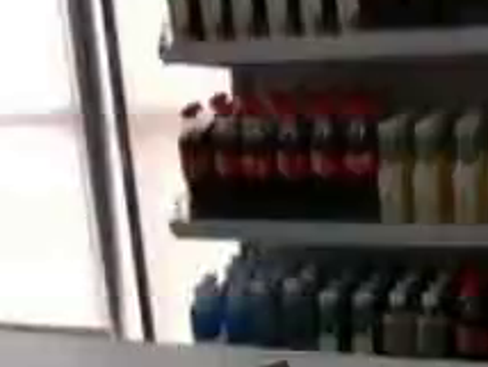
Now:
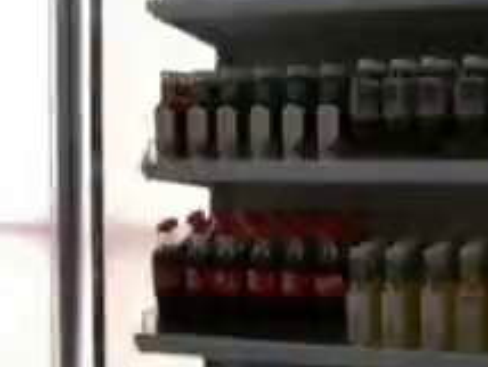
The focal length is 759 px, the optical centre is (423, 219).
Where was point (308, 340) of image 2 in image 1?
[342, 219]
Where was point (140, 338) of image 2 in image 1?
[175, 225]
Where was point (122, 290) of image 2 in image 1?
[152, 176]
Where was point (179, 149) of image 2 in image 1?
[194, 29]
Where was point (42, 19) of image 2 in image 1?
out of view
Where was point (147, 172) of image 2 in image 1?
[163, 56]
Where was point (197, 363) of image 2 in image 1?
[233, 246]
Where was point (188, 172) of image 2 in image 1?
[205, 53]
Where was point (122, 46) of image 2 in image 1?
out of view
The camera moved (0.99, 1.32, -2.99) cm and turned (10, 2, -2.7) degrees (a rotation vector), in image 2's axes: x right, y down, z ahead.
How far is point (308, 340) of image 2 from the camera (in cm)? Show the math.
Same point in image 1: (342, 219)
Lens distortion: small
With the camera's turn undone = (342, 219) rotated by (-10, -2, 2.7) degrees = (311, 349)
Shift in y = 349 − 340 = 9 px, too small to triangulate
Estimated depth ≈ 148.0 cm
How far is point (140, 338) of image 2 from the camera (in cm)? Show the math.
Same point in image 1: (175, 225)
Lens distortion: small
With the camera's turn undone = (175, 225) rotated by (-10, -2, 2.7) degrees = (138, 347)
Shift in y = 347 − 338 = 9 px, too small to triangulate
Estimated depth ≈ 157.9 cm
